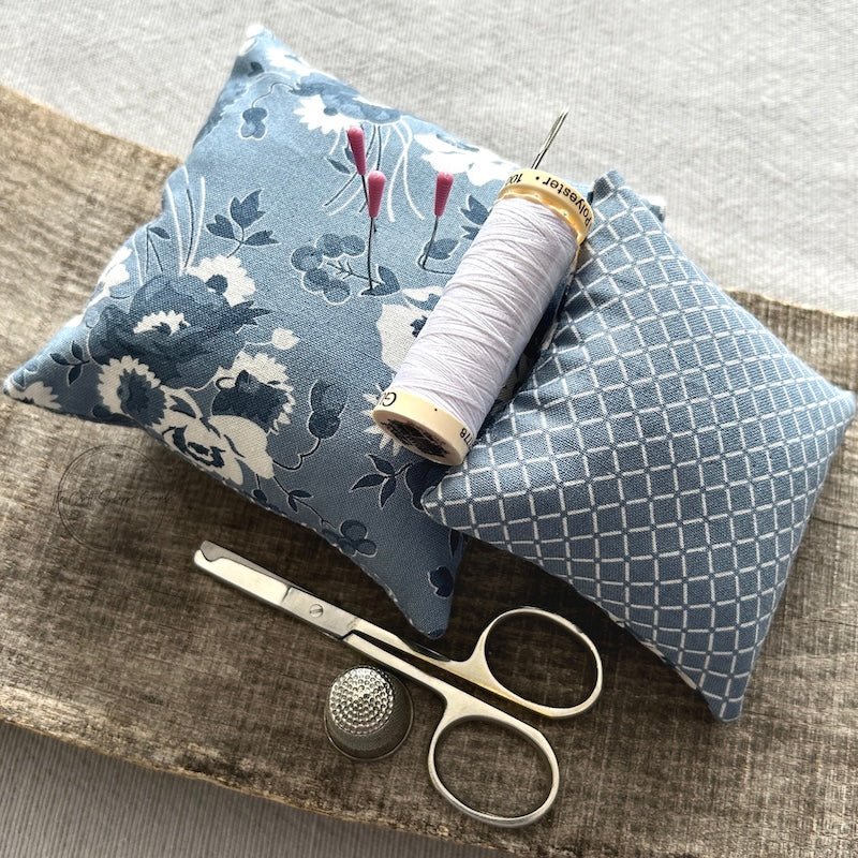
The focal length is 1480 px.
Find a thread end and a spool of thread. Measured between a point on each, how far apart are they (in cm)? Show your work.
Thread end: pixel (423, 427), depth ≈ 30.4 cm
Spool of thread: pixel (484, 316), depth ≈ 31.3 cm
Gap across the image ≈ 2.7 cm
Depth gap = 31.3 - 30.4 = 0.9 cm
Straight-line distance = sqrt(gap across the image^2 + depth gap^2) = sqrt(2.7^2 + 0.9^2) = 2.8 cm
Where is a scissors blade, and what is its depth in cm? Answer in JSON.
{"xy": [274, 589], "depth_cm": 34.0}
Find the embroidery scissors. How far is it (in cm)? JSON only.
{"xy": [397, 645], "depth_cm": 33.4}
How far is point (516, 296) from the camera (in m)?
0.316
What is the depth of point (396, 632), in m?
0.343
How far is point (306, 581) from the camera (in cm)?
34.9
